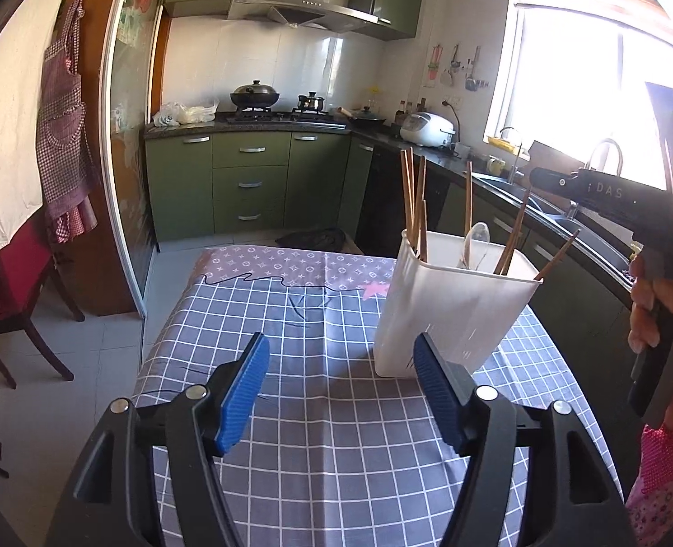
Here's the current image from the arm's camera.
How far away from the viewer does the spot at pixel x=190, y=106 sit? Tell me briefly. The spot at pixel x=190, y=106 sits 149.0 centimetres from the camera.
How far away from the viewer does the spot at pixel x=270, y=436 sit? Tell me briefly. The spot at pixel x=270, y=436 sits 22.2 centimetres from the camera.
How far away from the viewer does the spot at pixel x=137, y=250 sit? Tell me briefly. The spot at pixel x=137, y=250 sits 113.6 centimetres from the camera.
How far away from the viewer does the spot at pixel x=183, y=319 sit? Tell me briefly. The spot at pixel x=183, y=319 sits 31.9 centimetres from the camera.
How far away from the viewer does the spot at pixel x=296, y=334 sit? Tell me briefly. The spot at pixel x=296, y=334 sits 33.3 centimetres from the camera.
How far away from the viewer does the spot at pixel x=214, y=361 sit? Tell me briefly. The spot at pixel x=214, y=361 sits 27.9 centimetres from the camera.
